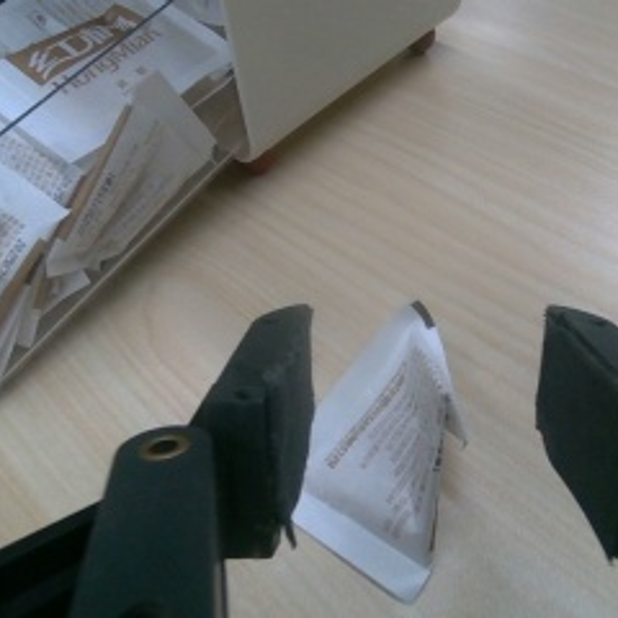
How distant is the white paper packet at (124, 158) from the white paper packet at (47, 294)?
1.8 in.

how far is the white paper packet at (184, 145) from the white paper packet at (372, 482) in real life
4.8 in.

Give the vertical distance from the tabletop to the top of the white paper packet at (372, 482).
0.8 in.

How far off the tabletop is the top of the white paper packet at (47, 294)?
1.0 in.

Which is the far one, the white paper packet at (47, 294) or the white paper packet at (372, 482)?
The white paper packet at (47, 294).

